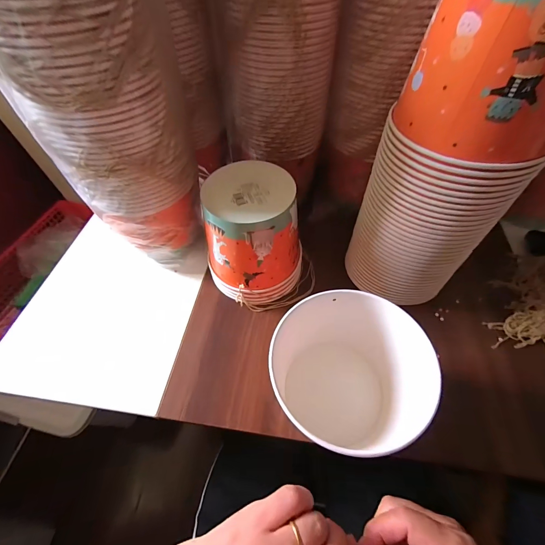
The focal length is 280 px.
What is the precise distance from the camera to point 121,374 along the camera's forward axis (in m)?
0.63

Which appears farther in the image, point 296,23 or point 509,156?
point 296,23

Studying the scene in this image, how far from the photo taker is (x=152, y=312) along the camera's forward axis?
0.70 m

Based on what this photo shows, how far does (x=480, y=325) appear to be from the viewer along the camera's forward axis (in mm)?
450

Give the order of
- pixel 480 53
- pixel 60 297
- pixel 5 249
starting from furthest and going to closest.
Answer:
1. pixel 5 249
2. pixel 60 297
3. pixel 480 53

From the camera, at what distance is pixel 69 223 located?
1052 mm

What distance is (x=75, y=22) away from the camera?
24.5 centimetres

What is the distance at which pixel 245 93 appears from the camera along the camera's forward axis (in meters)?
0.43

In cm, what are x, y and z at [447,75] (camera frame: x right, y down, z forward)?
(14.7, -16.5, 23.7)

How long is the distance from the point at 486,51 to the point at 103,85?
0.34 metres

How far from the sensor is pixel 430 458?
40.1cm

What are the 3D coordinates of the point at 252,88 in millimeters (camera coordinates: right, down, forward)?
(-29, -273, 418)

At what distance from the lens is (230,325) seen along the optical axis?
1.492 ft

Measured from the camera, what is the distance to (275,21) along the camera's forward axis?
0.35 meters

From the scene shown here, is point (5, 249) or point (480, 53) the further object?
point (5, 249)

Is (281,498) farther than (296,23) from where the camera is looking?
No

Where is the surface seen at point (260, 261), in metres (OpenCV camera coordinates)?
(-0.018, -0.015, 0.400)

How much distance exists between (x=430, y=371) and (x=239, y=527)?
0.21 meters

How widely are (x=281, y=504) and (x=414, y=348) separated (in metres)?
0.20

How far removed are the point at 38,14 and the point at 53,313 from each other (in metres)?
0.46

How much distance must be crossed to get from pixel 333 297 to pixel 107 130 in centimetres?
32.3

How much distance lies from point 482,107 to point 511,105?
1.9cm

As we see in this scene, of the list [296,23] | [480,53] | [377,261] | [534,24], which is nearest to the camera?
[534,24]
